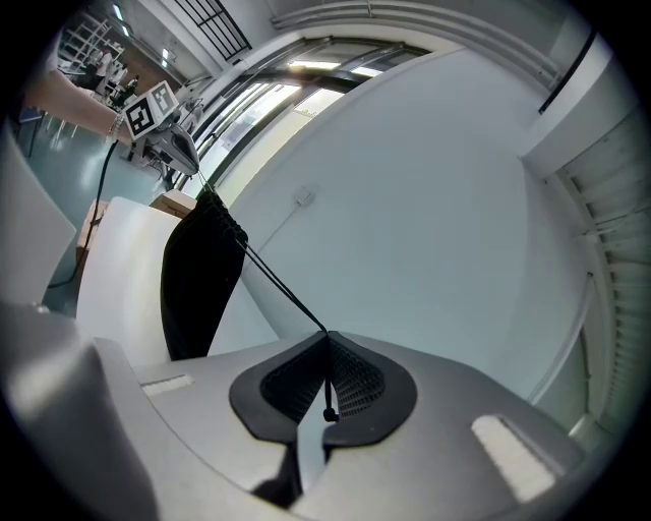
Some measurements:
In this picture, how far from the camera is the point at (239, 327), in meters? 0.476 m.
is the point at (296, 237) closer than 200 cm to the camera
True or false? True.
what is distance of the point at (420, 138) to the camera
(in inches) 25.1 in.
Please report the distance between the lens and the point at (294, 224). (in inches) 30.2 in.
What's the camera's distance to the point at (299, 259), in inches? 29.0 in.
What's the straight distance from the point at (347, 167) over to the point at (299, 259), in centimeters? 53.5 cm.
